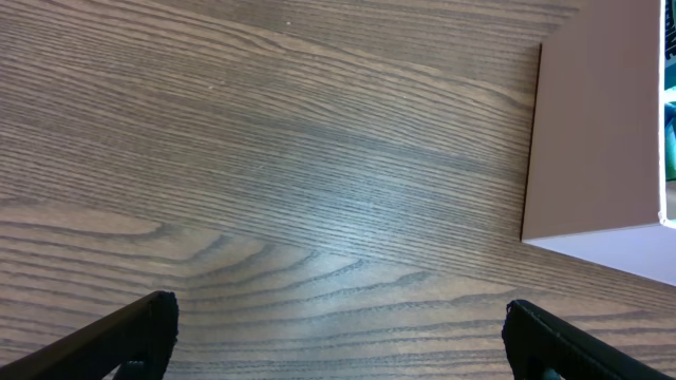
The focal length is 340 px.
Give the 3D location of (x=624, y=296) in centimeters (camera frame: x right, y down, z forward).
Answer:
(22.1, 8.1, 26.2)

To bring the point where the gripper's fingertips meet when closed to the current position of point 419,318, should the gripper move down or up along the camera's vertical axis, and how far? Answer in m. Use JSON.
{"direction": "down", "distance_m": 0.053}

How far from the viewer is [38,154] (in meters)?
0.22

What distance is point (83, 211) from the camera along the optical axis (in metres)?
0.22

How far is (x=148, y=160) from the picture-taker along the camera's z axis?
0.23m

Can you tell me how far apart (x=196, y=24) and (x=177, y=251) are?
16.9 cm

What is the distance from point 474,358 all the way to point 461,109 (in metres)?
0.19

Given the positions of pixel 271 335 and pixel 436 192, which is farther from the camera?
pixel 436 192

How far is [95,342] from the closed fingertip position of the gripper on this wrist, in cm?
5.5

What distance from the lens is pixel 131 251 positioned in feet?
0.70

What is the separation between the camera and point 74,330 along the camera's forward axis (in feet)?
0.66

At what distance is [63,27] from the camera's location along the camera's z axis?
0.24 meters

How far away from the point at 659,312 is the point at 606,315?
4.7 centimetres

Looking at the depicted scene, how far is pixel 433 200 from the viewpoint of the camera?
0.26 m

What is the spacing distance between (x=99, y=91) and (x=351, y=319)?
0.23m

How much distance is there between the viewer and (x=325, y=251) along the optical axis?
234 mm

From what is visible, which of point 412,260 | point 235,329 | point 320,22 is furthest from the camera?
point 320,22

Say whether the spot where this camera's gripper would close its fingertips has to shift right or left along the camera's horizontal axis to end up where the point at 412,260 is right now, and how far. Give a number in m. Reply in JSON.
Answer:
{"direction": "right", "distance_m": 0.053}

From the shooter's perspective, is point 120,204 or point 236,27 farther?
point 236,27

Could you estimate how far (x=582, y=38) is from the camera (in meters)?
0.25

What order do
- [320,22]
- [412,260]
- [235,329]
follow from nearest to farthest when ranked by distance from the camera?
[235,329], [412,260], [320,22]

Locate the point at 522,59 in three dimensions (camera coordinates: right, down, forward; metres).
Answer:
(0.161, -0.115, 0.298)

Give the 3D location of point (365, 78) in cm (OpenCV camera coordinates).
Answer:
(2.1, -8.8, 26.9)

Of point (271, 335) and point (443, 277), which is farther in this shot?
point (443, 277)

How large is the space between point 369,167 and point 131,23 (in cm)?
20.4

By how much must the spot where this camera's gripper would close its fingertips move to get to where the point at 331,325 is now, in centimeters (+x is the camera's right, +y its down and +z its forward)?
(-0.4, 5.4, 12.8)

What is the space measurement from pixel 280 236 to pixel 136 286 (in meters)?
0.09
